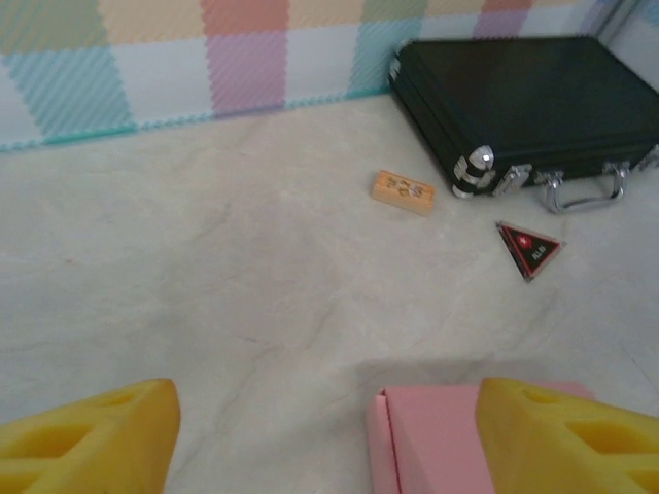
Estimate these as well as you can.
[request] Quick check: how far is the box @ column 427, row 438 from pixel column 30, row 281? Reply in plain English.
[reply] About 0.313 metres apart.
[request] Quick check: how far is pixel column 165, row 364 from pixel column 404, row 235? Reply in plain English.
[reply] About 0.236 metres apart.
[request] Quick check: how far is pixel column 500, row 287 from pixel column 235, row 224? Reply in plain English.
[reply] About 0.250 metres apart.
[request] Quick check: how far is pixel column 509, row 240 from pixel column 638, row 443? Reply in plain English.
[reply] About 0.357 metres apart.
[request] Can you tell how far the box @ column 427, row 438 is from the camera? Reply in plain English.
[reply] The box @ column 427, row 438 sits about 0.232 metres away.
